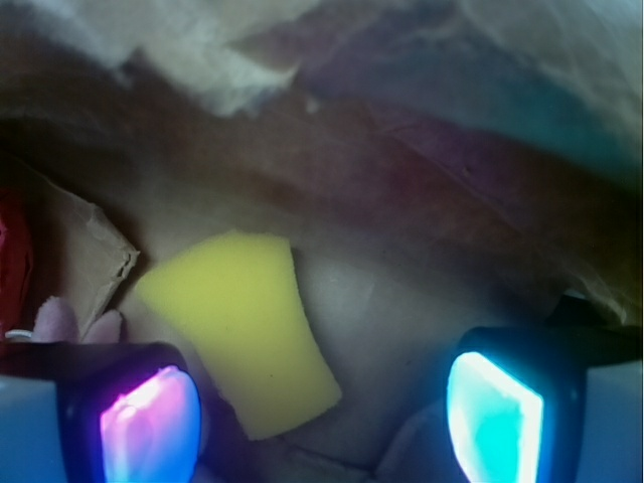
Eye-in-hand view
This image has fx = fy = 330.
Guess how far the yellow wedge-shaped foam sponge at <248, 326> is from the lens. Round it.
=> Roughly 9 cm from the viewpoint.
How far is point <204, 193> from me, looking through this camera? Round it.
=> Roughly 12 cm.
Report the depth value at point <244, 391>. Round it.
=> It's about 9 cm away.
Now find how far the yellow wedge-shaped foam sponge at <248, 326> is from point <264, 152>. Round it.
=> I'd say 6 cm.
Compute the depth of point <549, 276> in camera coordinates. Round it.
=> 11 cm.
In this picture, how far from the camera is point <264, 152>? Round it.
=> Depth: 11 cm.
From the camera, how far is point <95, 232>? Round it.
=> Roughly 11 cm.
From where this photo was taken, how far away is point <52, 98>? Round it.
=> It's 10 cm away.
